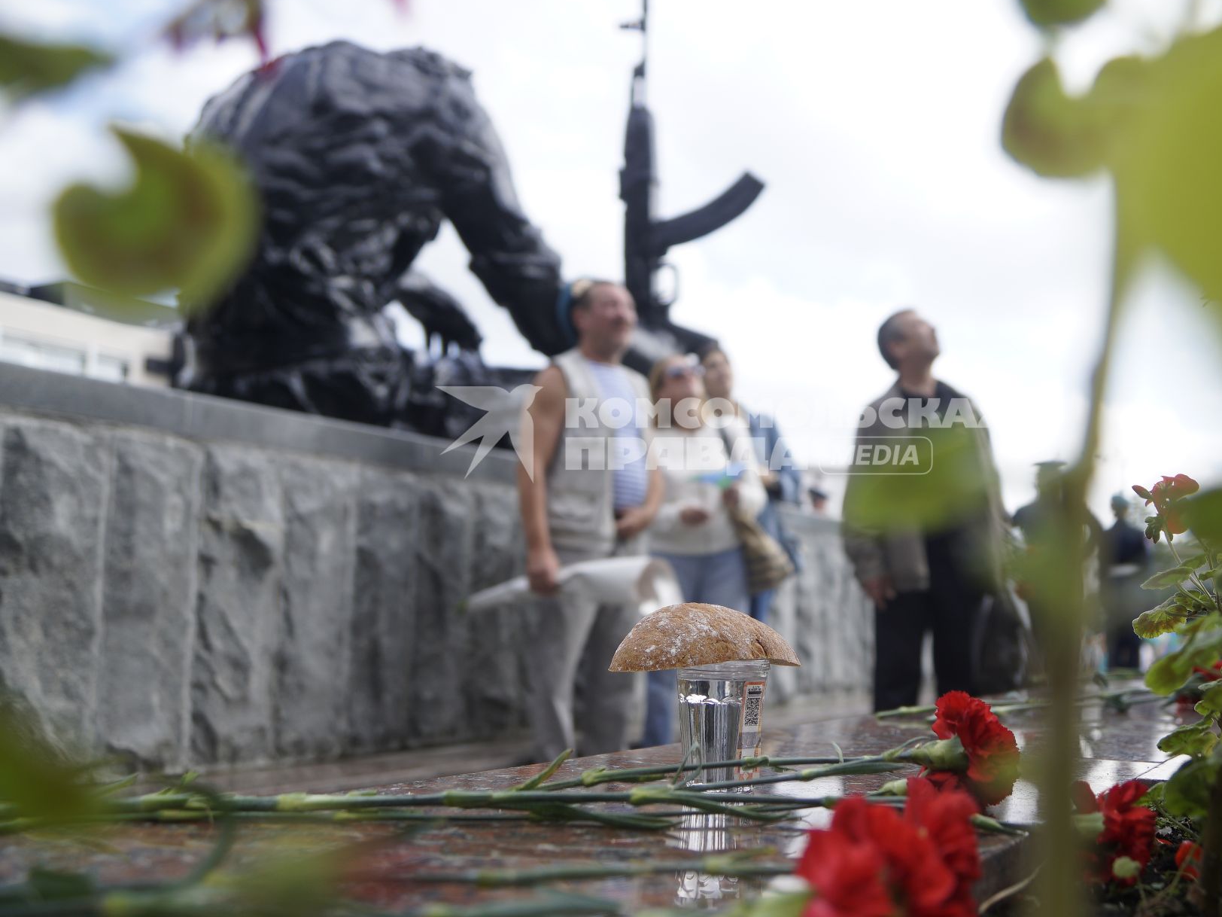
> What's the z-distance of the red carnation near (x=979, y=745) from the camera?
1061 mm.
> Checking: how far is the slice of bread from my camera right now?
1184 mm.
> At what distance from the camera does the clear drinking glass appear?
1190 mm.
> Work out how far the spot at (x=702, y=706) is from the camera's viewpoint.
1190 mm.
> What's the depth to the spot at (x=174, y=196)?
705 mm.
> Estimate, in the real 3D scene, the distance from the red carnation near (x=979, y=745) to the clear drinking glass near (x=721, y=714).
203 mm.
> How much distance lies between the spot at (x=174, y=196) and the slice of bread near (x=698, y=641), point to point?
571 mm.
> Determine whether the spot at (x=183, y=181) is positioned at a distance of less than 1100 mm from the camera. (Y/N)
Y.
